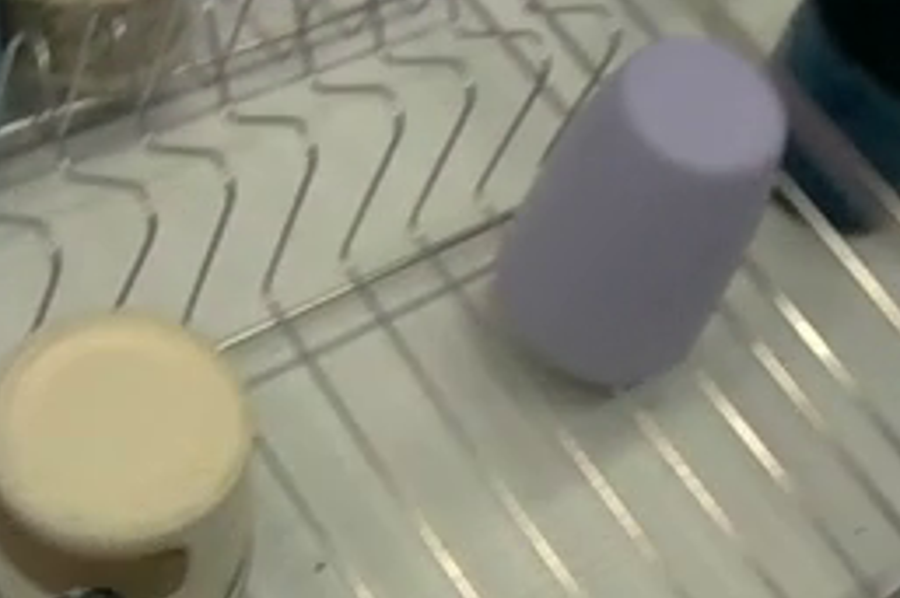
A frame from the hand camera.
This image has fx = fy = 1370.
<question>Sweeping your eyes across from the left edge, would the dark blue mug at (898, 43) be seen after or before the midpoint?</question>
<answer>after</answer>
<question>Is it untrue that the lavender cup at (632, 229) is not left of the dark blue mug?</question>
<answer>yes</answer>
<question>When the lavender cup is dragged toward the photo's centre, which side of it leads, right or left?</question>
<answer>left</answer>
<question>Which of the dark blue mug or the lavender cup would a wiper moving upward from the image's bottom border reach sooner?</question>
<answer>the lavender cup</answer>
